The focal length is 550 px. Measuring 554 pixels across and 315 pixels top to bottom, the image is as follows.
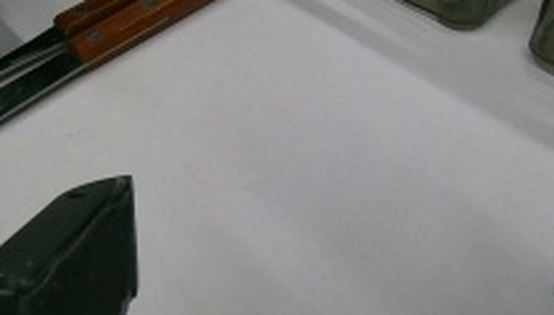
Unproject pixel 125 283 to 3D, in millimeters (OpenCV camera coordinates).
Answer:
(-24, 20, 90)

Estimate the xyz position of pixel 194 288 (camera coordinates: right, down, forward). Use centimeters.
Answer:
(-2.2, 3.5, 15.0)

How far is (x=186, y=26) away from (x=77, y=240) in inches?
6.64

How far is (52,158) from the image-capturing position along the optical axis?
18.7cm

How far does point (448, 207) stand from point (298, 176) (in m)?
0.046

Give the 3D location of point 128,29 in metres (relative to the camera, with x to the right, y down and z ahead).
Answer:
(-0.058, -0.050, 0.219)

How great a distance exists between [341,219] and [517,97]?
78mm

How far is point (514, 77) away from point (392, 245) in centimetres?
8.3

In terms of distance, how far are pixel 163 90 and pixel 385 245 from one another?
10.1cm

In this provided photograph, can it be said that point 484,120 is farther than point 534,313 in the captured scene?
Yes

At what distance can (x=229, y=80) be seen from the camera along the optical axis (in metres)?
0.205

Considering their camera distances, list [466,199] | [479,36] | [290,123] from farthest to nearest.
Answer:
[479,36] > [290,123] > [466,199]

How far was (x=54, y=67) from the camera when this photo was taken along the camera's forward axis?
21.1 cm

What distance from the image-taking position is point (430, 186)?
0.164m

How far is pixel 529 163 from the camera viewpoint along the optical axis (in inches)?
6.54

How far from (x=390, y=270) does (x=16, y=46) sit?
0.178m

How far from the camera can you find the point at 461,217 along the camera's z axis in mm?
156

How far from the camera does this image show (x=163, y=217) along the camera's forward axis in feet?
0.547

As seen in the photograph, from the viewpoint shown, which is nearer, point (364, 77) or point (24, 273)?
point (24, 273)

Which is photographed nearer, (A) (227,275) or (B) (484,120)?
(A) (227,275)

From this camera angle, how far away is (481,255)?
0.148m

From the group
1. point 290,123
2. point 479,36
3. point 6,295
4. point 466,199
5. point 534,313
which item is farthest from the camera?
point 479,36

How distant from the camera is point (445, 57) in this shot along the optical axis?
20.2 centimetres
